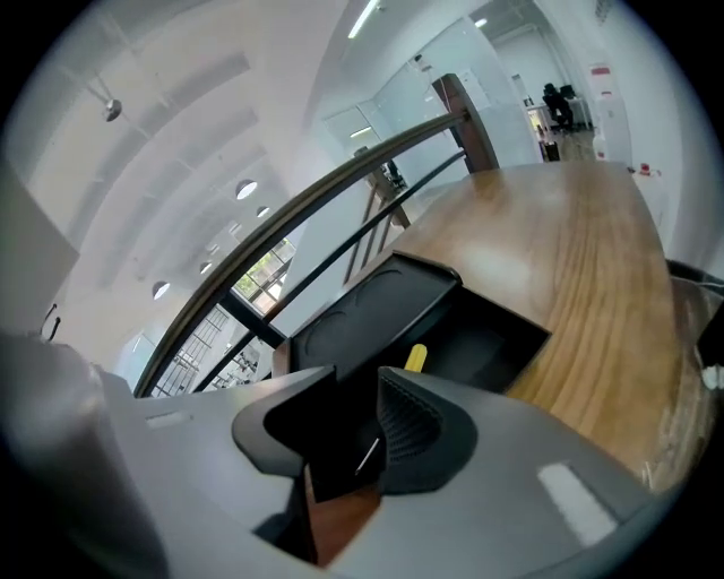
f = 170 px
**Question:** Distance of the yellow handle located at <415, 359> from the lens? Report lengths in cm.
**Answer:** 18.5 centimeters

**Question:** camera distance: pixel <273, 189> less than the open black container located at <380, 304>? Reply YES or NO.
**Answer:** NO

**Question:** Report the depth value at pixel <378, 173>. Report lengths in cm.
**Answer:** 199.3 centimeters

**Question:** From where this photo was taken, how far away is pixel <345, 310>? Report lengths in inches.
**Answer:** 10.1 inches

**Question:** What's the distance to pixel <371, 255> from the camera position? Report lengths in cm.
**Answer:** 217.7 centimeters

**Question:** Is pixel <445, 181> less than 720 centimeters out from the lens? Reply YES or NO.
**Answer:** YES

